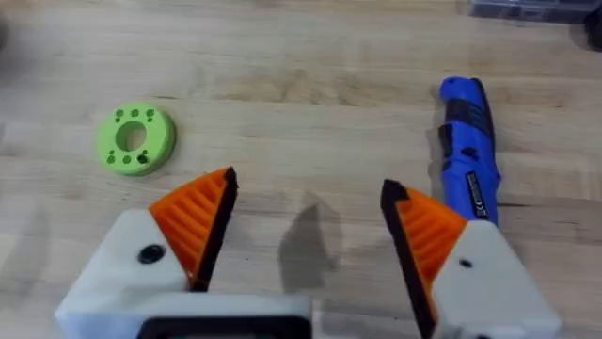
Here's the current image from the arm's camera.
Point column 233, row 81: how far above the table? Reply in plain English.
Point column 233, row 81 is 0 centimeters above the table.
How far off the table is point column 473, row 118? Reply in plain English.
Point column 473, row 118 is 4 centimeters above the table.
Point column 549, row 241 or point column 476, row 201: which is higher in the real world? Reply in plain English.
The one that's higher is point column 476, row 201.
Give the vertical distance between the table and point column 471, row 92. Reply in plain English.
Relative to the table, the height of point column 471, row 92 is 4 centimeters.
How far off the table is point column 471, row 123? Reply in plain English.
Measured up from the table, point column 471, row 123 is at 4 centimeters.
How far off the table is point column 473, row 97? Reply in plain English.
Measured up from the table, point column 473, row 97 is at 4 centimeters.
